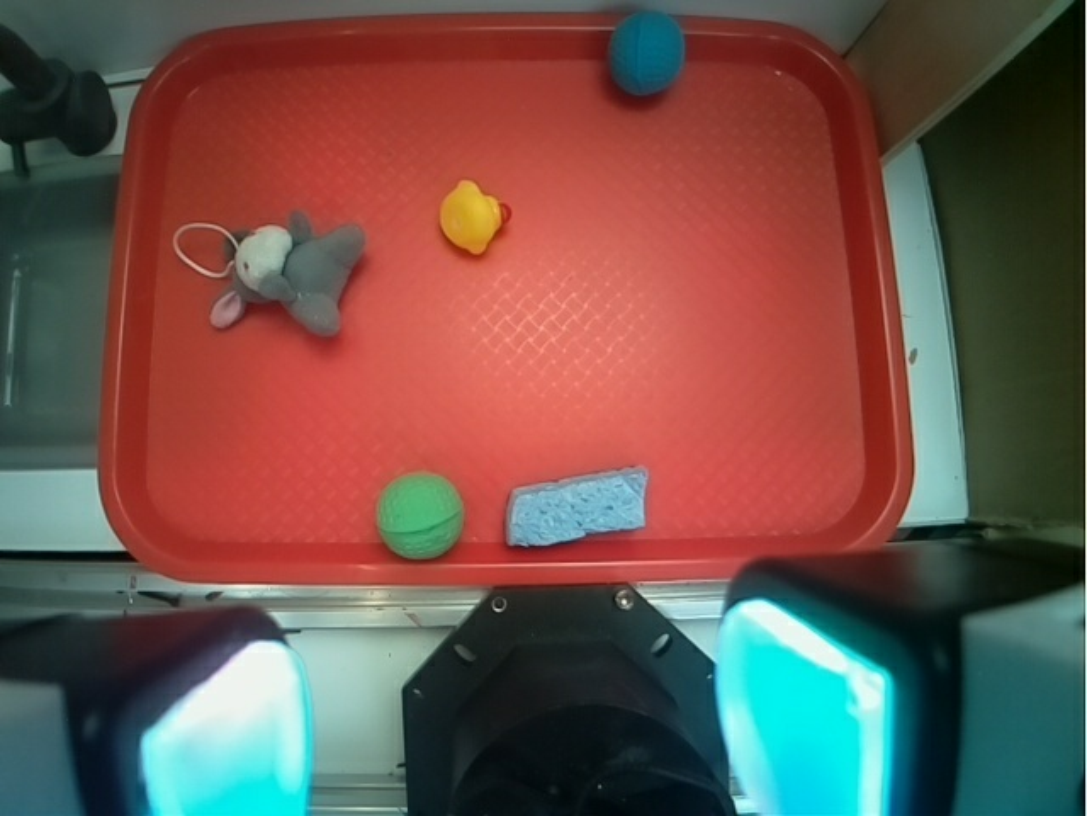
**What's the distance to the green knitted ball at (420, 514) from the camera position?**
I'd estimate 9.7in.

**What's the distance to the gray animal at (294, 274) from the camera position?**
I'd estimate 10.0in.

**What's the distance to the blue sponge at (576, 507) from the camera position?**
I'd estimate 10.2in.

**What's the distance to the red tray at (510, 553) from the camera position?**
I'd estimate 10.5in.

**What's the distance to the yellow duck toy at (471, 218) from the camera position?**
I'd estimate 10.6in.

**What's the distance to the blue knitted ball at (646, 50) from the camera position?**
I'd estimate 10.7in.

